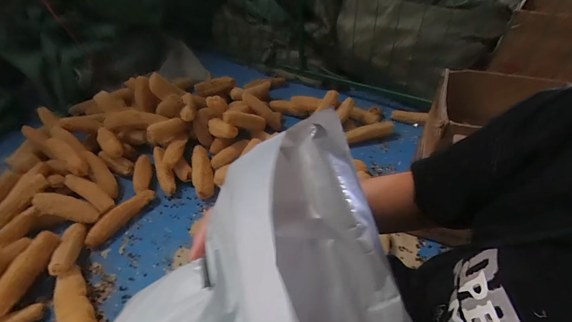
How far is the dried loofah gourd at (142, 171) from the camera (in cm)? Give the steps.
Opposite edges: (144, 154), (137, 193)
True span ~ 16.0 cm
Span in pixels = sqrt((144 - 137)**2 + (193 - 154)**2) = 40 px
Focal length ~ 270 px
Depth = focal length * true span / span in pixels = 270 * 16.0 / 40 = 108.0 cm
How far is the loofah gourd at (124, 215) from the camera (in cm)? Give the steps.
Opposite edges: (85, 245), (150, 189)
True span ~ 30.8 cm
Span in pixels = sqrt((150 - 85)**2 + (245 - 189)**2) = 86 px
Depth = focal length * true span / span in pixels = 270 * 30.8 / 86 = 96.7 cm
